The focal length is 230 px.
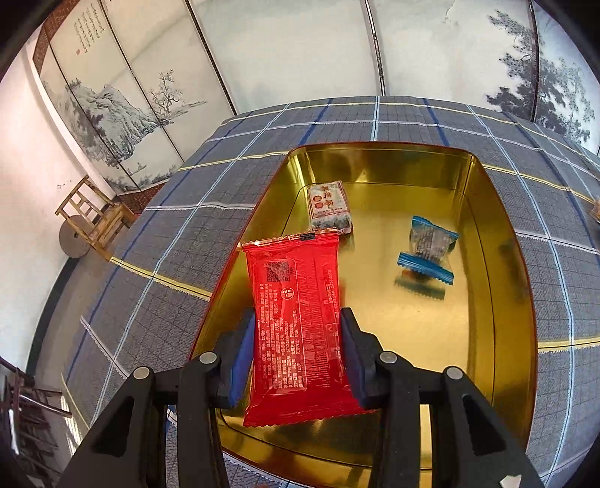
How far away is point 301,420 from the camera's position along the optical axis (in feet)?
0.277

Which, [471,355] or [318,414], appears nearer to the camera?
[318,414]

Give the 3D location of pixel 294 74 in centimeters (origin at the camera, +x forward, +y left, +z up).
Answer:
(52.5, 1.3, 52.9)

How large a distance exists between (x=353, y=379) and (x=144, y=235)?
1.092 feet

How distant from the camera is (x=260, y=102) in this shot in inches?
24.84

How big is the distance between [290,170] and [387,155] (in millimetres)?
90

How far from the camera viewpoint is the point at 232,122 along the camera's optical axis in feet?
1.625

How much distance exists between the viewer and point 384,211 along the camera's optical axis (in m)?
0.196

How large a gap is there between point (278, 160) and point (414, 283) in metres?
0.236

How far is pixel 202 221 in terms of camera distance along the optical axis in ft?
0.838

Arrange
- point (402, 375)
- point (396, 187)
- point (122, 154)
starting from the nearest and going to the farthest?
point (402, 375) < point (396, 187) < point (122, 154)

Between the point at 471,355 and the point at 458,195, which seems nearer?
the point at 471,355

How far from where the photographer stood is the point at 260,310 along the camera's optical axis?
4.69 inches

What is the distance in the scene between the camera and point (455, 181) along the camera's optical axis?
18.0 centimetres

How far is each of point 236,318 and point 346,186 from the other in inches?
6.48

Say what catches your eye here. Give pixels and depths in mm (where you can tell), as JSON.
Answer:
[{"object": "gold tin tray", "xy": [506, 263]}, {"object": "blue-ended candy", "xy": [428, 248], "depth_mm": 137}, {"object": "small wrapped cake", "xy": [329, 207], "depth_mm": 178}, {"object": "painted screen", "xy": [263, 56]}, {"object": "wooden stool", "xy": [94, 218]}, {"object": "red snack packet", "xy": [296, 323], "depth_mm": 113}]

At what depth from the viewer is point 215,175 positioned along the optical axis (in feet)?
1.059

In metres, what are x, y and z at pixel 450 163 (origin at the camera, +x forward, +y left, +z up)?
(0.165, -0.139, 0.084)
